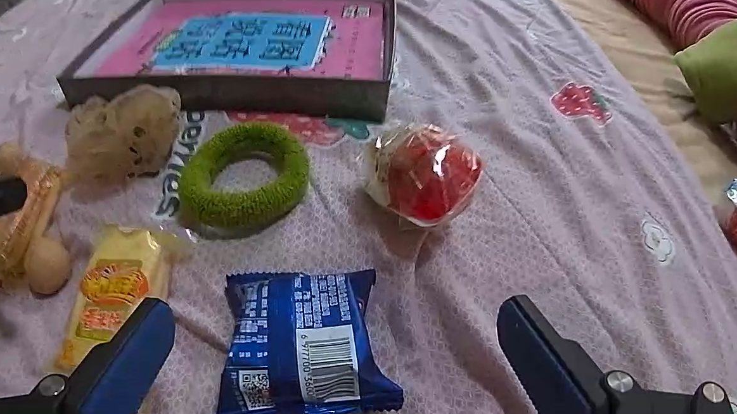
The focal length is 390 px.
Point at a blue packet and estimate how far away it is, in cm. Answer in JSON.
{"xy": [304, 352], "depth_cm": 13.5}
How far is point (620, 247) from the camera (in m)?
0.190
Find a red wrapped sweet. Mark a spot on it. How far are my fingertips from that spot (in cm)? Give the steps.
Where the fingertips would meet: at (341, 294), depth ≈ 12.9 cm
Red wrapped sweet: at (425, 177), depth ≈ 17.6 cm
Forward = object depth - fingertip depth = 17.6 - 12.9 = 4.7 cm
Right of the fingertips ≈ 3.9 cm
Down from the fingertips ≈ -4.1 cm
Total distance = √(forward² + right² + down²) = √(4.7² + 3.9² + (-4.1)²) = 7.4 cm
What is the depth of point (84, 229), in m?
0.202
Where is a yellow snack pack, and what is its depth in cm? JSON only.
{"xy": [115, 290], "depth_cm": 14.5}
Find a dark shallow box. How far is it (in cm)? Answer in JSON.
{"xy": [227, 93], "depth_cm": 28.2}
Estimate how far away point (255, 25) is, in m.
0.390
